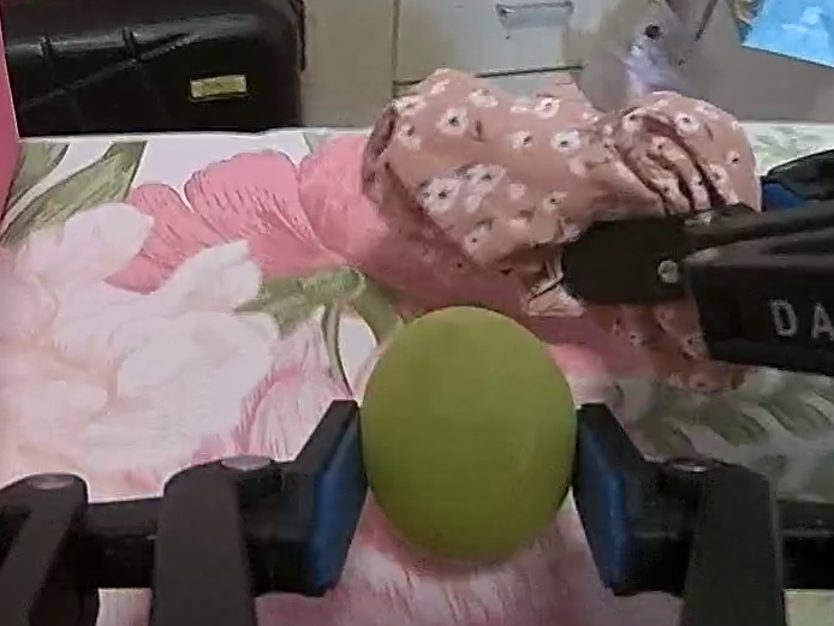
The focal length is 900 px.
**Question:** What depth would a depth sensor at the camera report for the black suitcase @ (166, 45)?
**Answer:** 71.8 cm.

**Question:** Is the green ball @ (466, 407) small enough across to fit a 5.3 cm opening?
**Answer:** Yep.

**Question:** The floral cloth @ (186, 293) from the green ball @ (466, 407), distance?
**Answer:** 14.1 cm.

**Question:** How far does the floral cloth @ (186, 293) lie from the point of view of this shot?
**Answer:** 24.4 cm.

